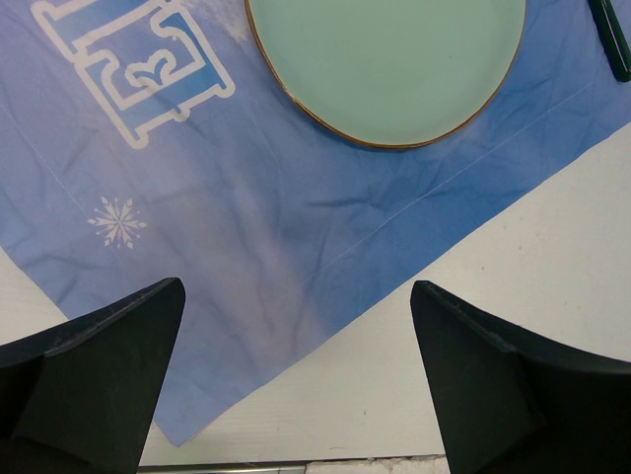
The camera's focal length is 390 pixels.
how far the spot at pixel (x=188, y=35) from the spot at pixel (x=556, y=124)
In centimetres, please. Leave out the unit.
29.2

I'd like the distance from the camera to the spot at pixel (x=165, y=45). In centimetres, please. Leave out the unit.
23.8

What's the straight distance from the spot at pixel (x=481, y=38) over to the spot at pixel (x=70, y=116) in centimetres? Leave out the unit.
28.5

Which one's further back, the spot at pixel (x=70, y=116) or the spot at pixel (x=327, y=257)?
spot at pixel (x=327, y=257)

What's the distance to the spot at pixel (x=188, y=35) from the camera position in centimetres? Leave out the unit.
24.0

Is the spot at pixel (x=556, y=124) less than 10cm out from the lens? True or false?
False

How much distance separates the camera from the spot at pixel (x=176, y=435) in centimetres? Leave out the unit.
27.8

